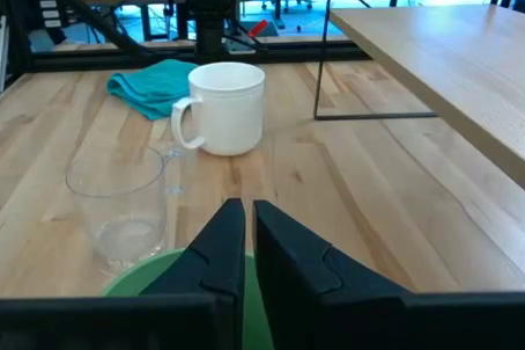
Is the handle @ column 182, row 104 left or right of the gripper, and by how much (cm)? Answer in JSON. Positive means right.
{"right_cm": -5.0}

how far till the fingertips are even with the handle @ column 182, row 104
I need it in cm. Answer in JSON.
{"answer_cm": 28.8}

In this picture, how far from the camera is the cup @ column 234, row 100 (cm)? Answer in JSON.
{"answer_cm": 39.8}

